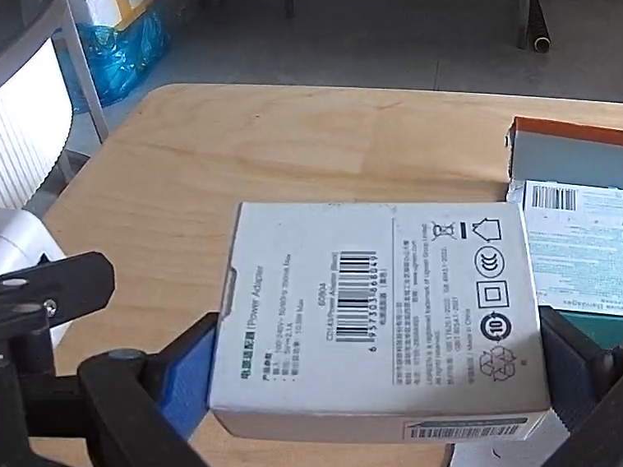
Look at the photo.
Prompt: The teal box at (584, 256) is the goal; which way does the white adapter box at (382, 314) move relative to the camera: farther or closer?
Response: Farther.

Prompt: Is the width of the white adapter box at (382, 314) smaller than 1 inch? (yes/no)
Response: No.

Prompt: Toward which side of the frame must the white adapter box at (382, 314) be moved to get to the teal box at (584, 256)? Say left or right.
Response: Right.

